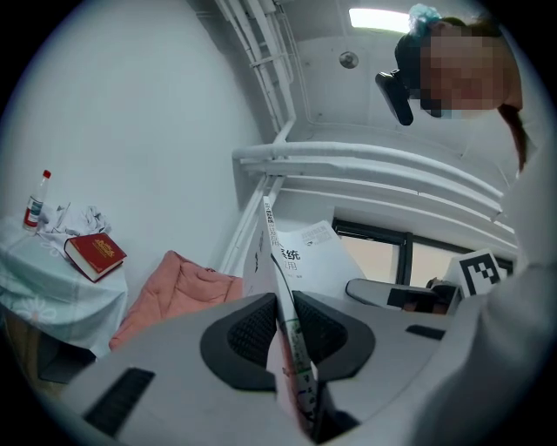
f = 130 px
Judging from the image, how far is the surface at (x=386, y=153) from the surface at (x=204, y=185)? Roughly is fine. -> That's roughly 1.36 m.
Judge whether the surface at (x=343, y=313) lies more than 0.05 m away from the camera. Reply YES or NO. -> YES
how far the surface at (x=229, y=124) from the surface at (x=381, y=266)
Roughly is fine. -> About 1.59 m, straight-line.
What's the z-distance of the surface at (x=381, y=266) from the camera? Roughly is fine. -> About 0.92 m.
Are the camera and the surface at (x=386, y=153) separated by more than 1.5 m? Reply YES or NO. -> NO
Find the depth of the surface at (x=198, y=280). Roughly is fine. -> I'd say 0.37 m.
